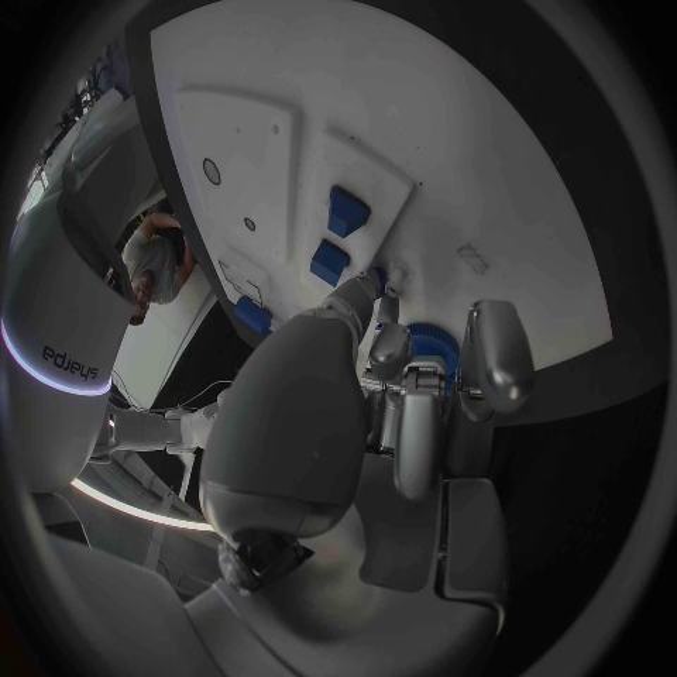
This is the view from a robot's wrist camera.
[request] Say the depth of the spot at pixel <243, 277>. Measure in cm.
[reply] 20.8 cm
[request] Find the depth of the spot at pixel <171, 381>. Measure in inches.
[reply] 43.1 in
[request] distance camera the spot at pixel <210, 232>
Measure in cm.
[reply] 20.3 cm
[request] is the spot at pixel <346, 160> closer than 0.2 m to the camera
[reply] Yes
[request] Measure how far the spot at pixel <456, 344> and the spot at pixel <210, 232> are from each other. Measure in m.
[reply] 0.303 m
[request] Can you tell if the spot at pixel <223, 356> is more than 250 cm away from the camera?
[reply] No
